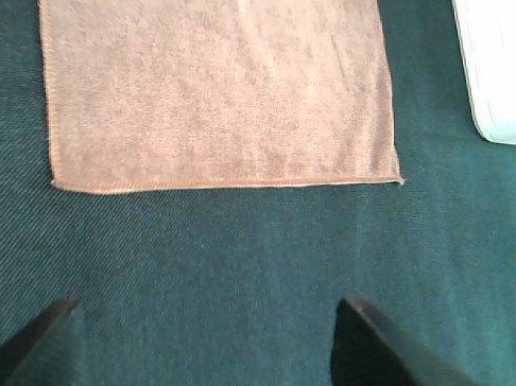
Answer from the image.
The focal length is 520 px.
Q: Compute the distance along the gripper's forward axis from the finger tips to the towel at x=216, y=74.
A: 0.26 m.
